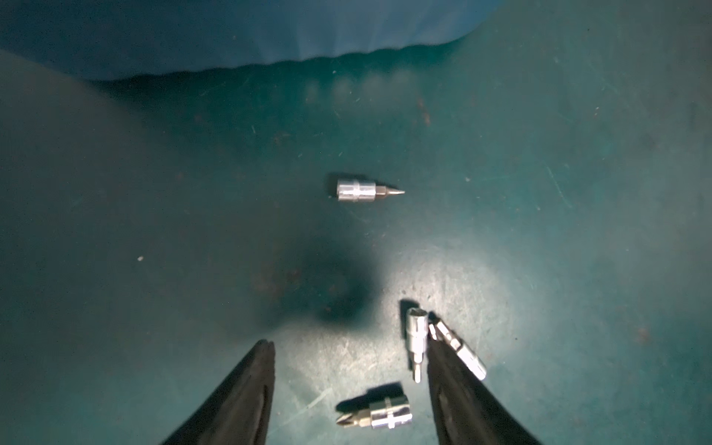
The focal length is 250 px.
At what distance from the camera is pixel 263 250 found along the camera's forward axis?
0.121 metres

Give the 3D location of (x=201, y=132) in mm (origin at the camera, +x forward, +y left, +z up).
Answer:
(117, 71, 37)

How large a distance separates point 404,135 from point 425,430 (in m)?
0.144

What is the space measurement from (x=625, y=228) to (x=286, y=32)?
0.635ft

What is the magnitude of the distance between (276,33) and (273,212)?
68 mm

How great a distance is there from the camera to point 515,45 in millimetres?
128

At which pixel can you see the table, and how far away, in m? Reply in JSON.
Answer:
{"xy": [154, 193], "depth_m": 0.115}

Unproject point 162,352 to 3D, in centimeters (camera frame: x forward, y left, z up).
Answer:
(11.8, 9.0, -6.0)

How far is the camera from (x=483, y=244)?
0.131 metres

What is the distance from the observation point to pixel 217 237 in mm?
119

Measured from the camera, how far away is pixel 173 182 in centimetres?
11.6

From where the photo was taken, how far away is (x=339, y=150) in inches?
4.83

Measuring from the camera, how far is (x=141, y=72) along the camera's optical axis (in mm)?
103

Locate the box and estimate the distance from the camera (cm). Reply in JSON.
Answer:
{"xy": [270, 30], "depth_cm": 8.6}

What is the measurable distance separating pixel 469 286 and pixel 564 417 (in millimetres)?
91

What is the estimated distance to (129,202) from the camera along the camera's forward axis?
11.5cm

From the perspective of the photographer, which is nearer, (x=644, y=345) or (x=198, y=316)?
(x=198, y=316)
